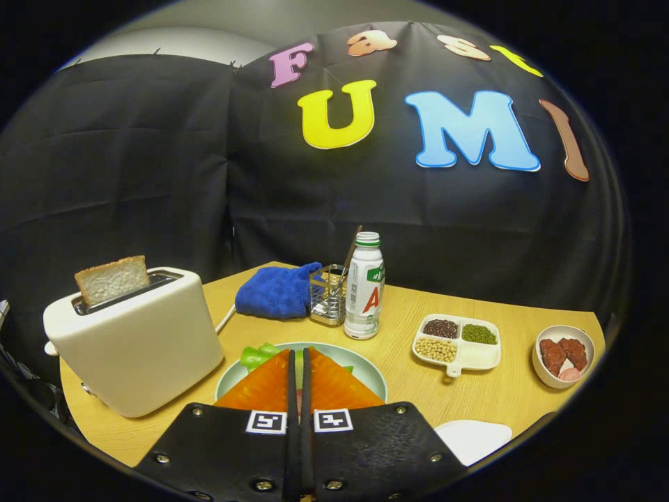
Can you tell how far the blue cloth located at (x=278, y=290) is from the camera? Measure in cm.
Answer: roughly 45.5 centimeters
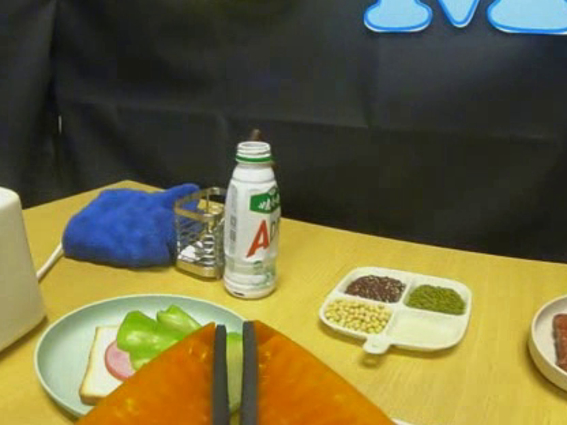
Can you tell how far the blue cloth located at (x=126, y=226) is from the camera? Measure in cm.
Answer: roughly 57.8 centimeters
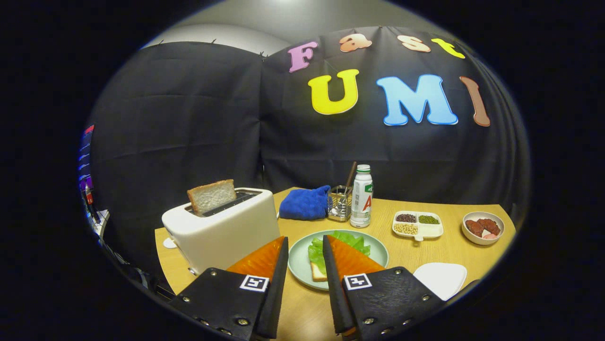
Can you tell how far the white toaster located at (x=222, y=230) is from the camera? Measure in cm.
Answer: roughly 18.5 centimeters
